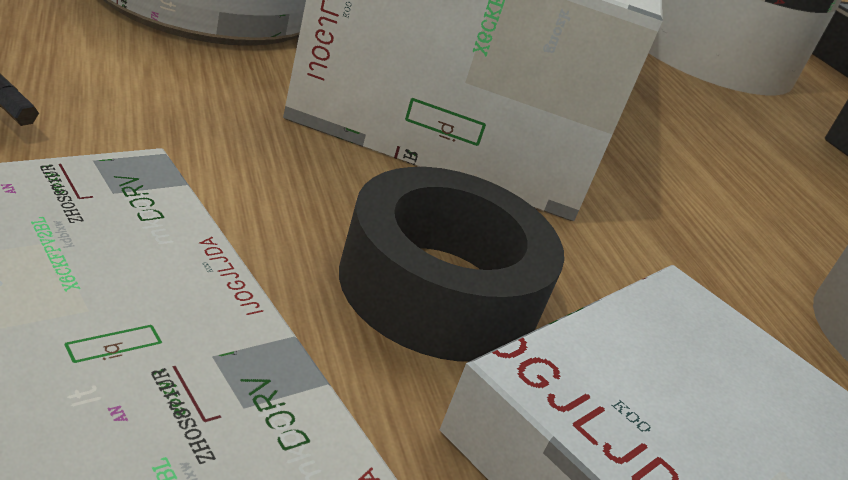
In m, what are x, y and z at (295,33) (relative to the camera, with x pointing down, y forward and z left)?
(-0.071, 0.299, 0.044)

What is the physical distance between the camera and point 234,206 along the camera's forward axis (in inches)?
8.54

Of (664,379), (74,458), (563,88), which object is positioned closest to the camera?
(74,458)

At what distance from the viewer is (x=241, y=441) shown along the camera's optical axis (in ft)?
0.404

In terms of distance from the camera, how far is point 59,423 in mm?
118

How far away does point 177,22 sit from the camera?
0.913 ft

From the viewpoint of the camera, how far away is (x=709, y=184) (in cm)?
30.1

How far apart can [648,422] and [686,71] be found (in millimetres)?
263

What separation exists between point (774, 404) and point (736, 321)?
0.085 ft

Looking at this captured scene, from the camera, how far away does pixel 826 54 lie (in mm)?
461

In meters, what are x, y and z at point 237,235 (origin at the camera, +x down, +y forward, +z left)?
(-0.001, 0.208, 0.044)

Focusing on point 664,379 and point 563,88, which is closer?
point 664,379

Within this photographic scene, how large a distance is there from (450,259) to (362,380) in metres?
0.053

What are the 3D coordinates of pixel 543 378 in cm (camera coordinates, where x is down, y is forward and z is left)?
(2.6, 16.4, -2.2)

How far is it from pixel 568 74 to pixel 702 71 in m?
0.178

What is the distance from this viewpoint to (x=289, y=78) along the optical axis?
0.924 ft

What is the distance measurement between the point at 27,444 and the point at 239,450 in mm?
27

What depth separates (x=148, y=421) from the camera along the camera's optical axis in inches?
4.79

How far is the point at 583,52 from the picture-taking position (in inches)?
8.99

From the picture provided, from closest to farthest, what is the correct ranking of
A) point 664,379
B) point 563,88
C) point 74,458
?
point 74,458 → point 664,379 → point 563,88

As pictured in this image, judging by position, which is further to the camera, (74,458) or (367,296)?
(367,296)

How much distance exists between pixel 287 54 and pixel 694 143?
15.3 centimetres

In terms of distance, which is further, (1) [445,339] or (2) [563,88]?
(2) [563,88]
